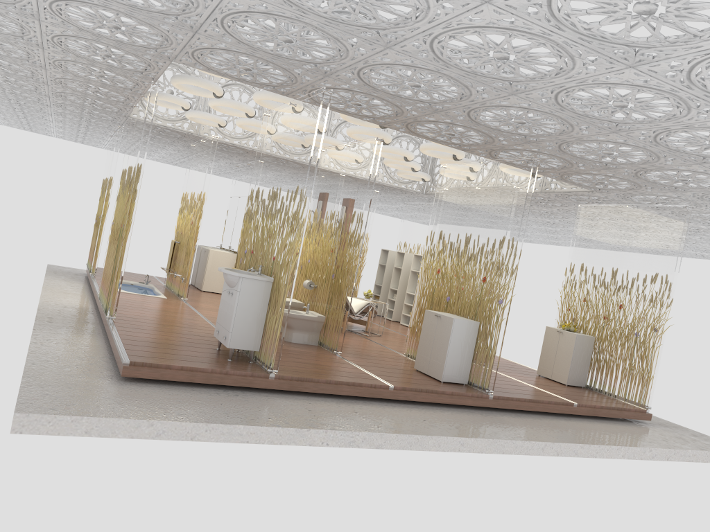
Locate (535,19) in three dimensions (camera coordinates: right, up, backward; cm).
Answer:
(109, 149, -370)

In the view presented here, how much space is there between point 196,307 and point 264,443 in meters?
4.84

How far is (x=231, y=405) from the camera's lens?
487 centimetres

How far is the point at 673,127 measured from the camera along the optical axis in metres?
5.25

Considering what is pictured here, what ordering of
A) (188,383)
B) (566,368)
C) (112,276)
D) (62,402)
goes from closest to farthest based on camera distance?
1. (62,402)
2. (188,383)
3. (112,276)
4. (566,368)

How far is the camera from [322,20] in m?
4.39

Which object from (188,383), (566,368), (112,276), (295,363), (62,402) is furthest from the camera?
(566,368)

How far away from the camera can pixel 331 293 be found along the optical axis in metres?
7.61

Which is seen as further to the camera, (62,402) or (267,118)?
(267,118)

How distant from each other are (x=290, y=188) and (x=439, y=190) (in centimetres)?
291

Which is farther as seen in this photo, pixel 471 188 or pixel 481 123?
pixel 471 188

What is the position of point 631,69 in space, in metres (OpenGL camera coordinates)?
(1.88, 1.34, -4.18)

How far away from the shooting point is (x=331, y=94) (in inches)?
216

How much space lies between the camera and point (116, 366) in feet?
17.7

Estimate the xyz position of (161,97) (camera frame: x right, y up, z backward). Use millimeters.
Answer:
(-2989, 2613, -9517)

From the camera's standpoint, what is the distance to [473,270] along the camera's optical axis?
7188mm

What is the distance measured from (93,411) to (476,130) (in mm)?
4733

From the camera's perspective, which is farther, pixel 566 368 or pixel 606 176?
pixel 566 368

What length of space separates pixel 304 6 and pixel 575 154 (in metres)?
3.95

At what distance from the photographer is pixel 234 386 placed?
18.0 feet

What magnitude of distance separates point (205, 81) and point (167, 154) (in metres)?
7.86

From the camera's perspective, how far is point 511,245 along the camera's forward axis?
666 centimetres

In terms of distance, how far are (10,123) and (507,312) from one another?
14077 mm
